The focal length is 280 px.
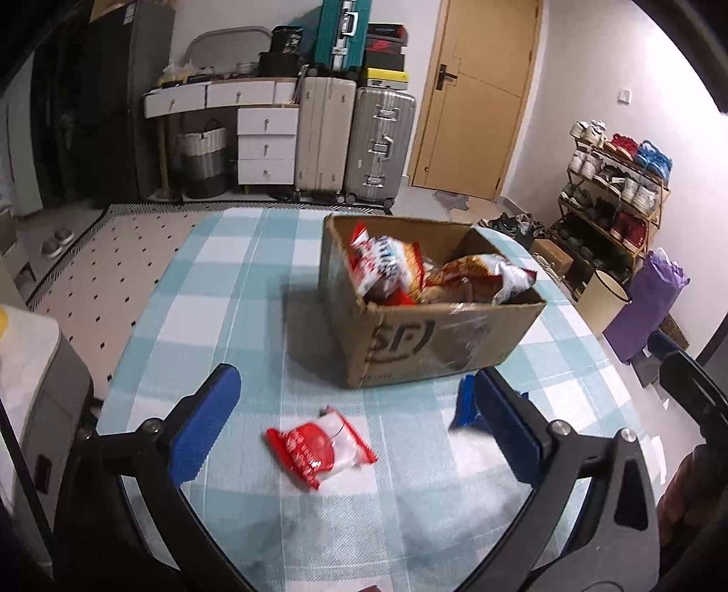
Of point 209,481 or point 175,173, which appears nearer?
point 209,481

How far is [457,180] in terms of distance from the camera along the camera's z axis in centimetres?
218.1

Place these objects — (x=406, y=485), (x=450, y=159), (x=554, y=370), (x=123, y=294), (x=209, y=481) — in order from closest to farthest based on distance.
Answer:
(x=209, y=481)
(x=406, y=485)
(x=554, y=370)
(x=123, y=294)
(x=450, y=159)

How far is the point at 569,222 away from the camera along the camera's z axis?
139.9cm

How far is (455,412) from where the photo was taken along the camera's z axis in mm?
247

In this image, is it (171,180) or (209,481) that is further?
(171,180)

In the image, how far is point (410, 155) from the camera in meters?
1.997

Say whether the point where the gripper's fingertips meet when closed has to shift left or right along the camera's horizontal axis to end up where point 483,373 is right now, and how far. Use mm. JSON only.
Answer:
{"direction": "right", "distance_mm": 51}

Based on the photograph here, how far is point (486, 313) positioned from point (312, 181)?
5.094 feet

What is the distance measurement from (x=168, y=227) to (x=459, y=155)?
2164 millimetres

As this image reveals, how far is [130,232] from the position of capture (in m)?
1.153

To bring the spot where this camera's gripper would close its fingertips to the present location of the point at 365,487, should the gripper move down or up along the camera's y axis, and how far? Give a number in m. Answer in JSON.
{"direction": "down", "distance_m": 0.127}

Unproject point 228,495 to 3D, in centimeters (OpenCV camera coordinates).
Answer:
(-10.0, 16.3, 15.5)

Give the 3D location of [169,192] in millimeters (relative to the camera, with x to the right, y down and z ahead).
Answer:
(-1272, -634, 1516)

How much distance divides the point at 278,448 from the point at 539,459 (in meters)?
0.191

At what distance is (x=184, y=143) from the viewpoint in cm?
127.8

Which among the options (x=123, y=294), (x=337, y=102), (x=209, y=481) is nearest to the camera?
(x=209, y=481)

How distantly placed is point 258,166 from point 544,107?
2295 millimetres

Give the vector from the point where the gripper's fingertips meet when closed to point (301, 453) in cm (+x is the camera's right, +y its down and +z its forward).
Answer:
(-4.1, 9.0, 4.8)

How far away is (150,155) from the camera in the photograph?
1.332 m

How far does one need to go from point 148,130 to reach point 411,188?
2018 mm

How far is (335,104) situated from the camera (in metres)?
1.288

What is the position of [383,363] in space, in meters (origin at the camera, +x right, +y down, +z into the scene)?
(0.023, 0.066, 0.232)

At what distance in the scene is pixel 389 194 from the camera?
167.1 centimetres

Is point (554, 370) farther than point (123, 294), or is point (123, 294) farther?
point (123, 294)

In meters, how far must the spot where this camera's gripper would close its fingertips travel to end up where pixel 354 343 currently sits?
0.082

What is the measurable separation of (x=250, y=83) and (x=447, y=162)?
1.609m
